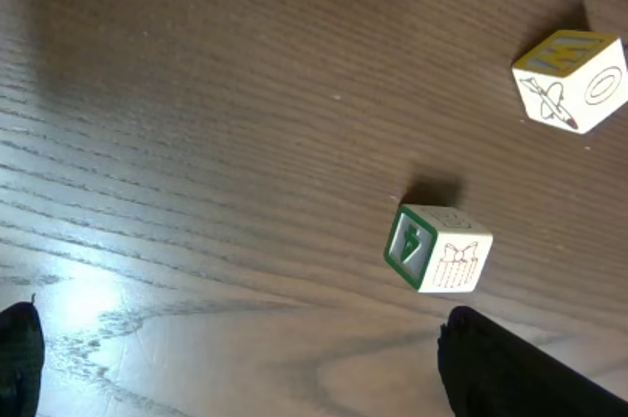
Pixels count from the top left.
To line up with the block at (571, 74), the gripper must shift right.
Only counting the approach direction, the block at (571, 74) is forward of the fingertip plane by 12 cm.
Seen from the hand camera, aiming at the block at (571, 74) calls for a shift up.
